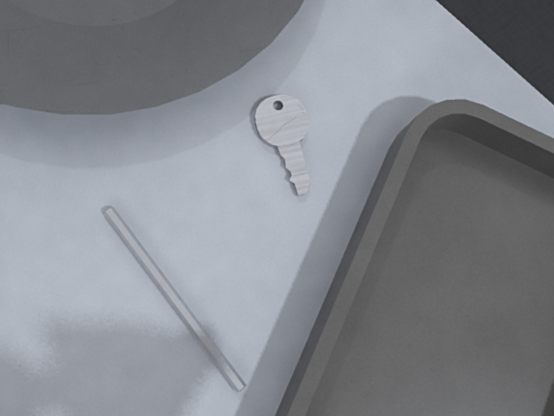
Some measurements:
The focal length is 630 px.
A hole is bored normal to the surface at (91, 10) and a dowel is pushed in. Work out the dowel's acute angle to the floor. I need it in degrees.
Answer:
90
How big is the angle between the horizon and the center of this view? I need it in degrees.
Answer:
76
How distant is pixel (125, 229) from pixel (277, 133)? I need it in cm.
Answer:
6.8
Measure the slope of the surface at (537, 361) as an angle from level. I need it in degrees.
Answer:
0
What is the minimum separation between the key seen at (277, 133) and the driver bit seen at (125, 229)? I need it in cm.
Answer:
5.8
